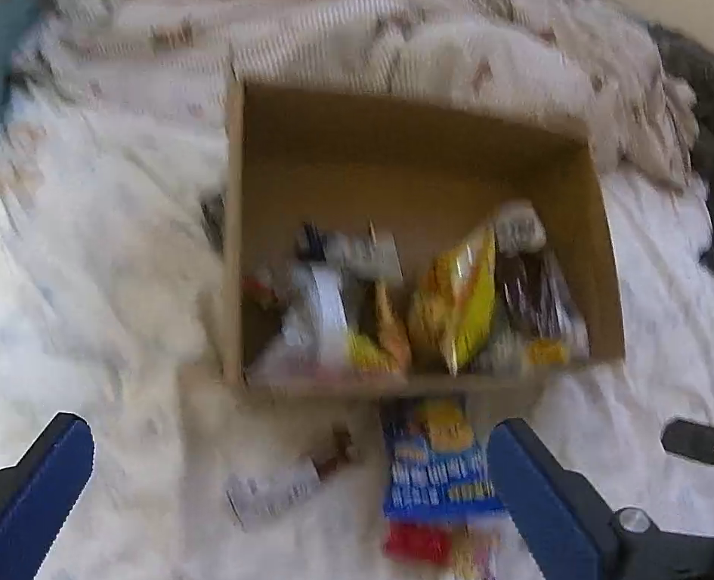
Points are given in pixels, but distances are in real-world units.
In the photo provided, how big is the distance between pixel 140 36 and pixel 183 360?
497mm

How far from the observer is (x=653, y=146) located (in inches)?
25.24

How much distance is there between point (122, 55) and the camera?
1.732 ft

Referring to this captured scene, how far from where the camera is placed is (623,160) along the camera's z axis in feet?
2.23

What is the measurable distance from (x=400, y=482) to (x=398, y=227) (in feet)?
0.66

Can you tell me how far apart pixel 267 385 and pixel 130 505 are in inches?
4.64

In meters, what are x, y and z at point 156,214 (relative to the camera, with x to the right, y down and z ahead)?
(-0.179, -0.068, 0.388)

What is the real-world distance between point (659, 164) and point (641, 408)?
0.50 m

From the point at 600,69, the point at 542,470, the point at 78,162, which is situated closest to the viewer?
the point at 542,470

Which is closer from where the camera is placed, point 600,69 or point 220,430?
point 220,430

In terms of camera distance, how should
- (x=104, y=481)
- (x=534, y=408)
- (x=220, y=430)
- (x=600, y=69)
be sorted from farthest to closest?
(x=600, y=69)
(x=534, y=408)
(x=220, y=430)
(x=104, y=481)

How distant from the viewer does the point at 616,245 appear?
0.52 m

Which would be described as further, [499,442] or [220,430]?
[220,430]

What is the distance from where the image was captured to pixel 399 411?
296 millimetres

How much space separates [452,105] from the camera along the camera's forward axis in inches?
11.61

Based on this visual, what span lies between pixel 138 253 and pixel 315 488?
0.23 m

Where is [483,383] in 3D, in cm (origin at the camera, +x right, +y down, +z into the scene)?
(7.5, 5.4, 26.3)

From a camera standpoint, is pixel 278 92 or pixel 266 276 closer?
pixel 278 92

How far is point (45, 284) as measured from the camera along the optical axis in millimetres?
306

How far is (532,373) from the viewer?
0.28 meters

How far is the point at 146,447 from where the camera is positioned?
0.25 m

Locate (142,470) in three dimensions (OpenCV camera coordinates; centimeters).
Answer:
(-12.6, 11.0, 24.4)

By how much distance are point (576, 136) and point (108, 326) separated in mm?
390
